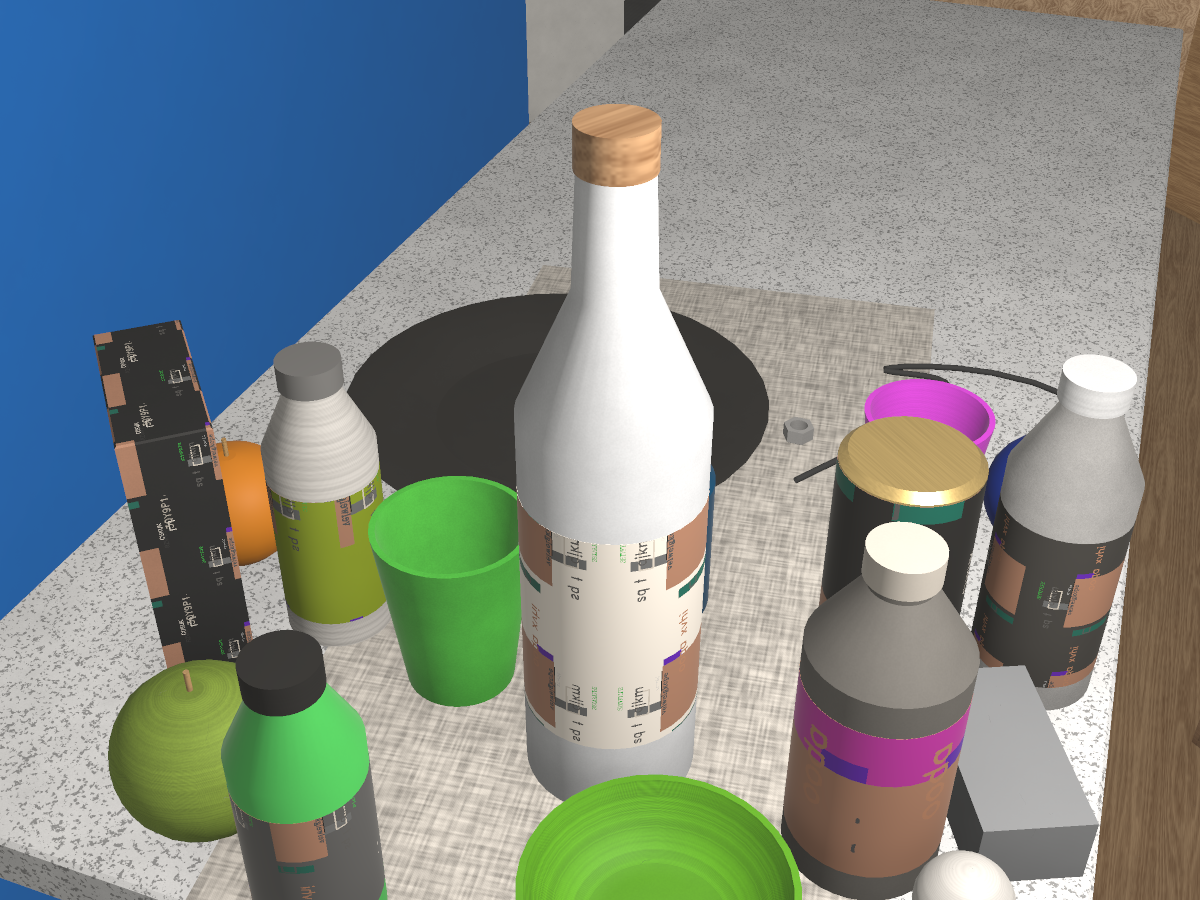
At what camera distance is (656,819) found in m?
0.591

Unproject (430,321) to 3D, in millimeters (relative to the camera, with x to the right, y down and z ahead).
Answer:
(-111, -84, 924)

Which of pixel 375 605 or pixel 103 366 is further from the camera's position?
pixel 375 605

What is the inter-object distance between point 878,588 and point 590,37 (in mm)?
3318

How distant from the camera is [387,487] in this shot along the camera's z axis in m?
0.805

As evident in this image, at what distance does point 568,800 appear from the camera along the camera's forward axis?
581 mm

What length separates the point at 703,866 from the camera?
0.582m

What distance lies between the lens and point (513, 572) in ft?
2.041

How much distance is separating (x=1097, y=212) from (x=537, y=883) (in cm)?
76.8

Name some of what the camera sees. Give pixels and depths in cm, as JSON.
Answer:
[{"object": "nut", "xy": [798, 430], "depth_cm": 83.7}, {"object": "box", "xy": [174, 491], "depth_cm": 56.8}]

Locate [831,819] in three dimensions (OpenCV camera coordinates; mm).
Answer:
(91, 146, 556)

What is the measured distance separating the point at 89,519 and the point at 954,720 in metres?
0.795

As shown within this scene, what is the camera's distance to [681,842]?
58.8 centimetres

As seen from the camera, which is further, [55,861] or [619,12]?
[619,12]

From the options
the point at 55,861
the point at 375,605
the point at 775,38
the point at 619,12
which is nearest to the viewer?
the point at 55,861

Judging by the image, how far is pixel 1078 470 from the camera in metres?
0.594

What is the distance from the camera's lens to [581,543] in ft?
1.731

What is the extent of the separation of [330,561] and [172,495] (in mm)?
112
